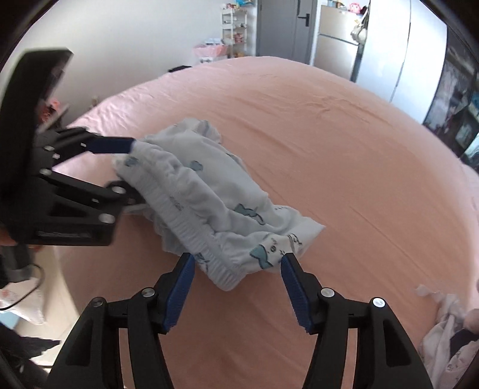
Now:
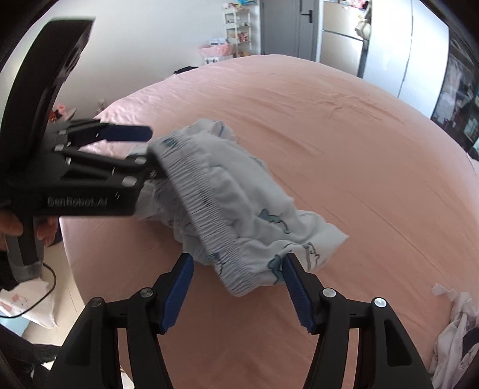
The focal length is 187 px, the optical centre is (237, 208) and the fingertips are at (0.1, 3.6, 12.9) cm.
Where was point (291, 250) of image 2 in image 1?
[275, 240]
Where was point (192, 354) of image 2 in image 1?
[173, 343]
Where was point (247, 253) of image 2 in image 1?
[228, 246]
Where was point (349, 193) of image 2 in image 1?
[329, 190]
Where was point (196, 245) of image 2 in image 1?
[174, 240]
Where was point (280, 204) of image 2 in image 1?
[256, 198]
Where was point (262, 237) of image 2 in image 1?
[238, 229]
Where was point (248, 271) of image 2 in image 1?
[233, 263]
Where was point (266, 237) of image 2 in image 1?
[243, 229]
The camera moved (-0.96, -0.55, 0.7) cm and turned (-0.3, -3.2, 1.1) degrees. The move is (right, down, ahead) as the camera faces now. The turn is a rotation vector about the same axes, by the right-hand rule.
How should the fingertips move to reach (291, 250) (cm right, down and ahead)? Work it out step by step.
Match in image 1: (275, 240)
Lens distortion: too large to triangulate
Depth ≈ 12.9 cm
Right of the camera ≈ 3.9 cm
Down from the camera ≈ 3.1 cm
From the fingertips = (right, down, depth) - fingertips = (3.9, 3.1, 12.9) - (0.1, 3.6, 12.9) = (3.8, -0.5, 0.0) cm
Between the fingers? maybe
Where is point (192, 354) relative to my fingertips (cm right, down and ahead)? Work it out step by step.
Match in image 1: (173, 343)
Lens distortion: too large to triangulate
Depth ≈ 12.8 cm
Right of the camera ≈ -4.2 cm
Down from the camera ≈ 13.4 cm
From the fingertips = (right, down, depth) - fingertips = (-4.2, 13.4, 12.8) - (0.1, 3.6, 12.9) = (-4.3, 9.8, -0.1) cm
Between the fingers? no
